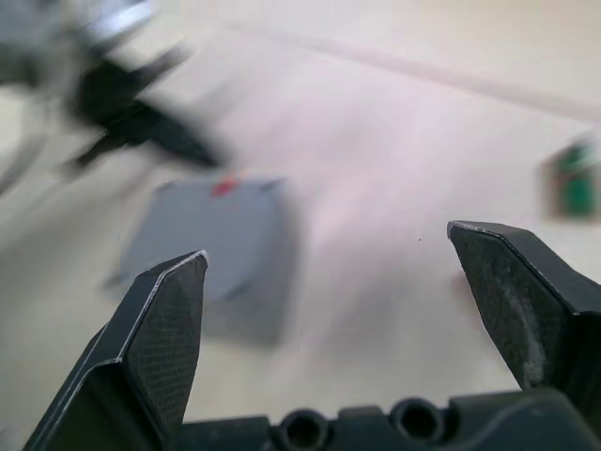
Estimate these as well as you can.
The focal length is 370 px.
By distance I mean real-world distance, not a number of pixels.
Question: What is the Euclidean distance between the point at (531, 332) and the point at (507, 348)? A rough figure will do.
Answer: around 1 centimetre

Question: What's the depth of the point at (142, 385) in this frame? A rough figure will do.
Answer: around 6 centimetres

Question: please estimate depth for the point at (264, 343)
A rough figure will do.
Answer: around 20 centimetres

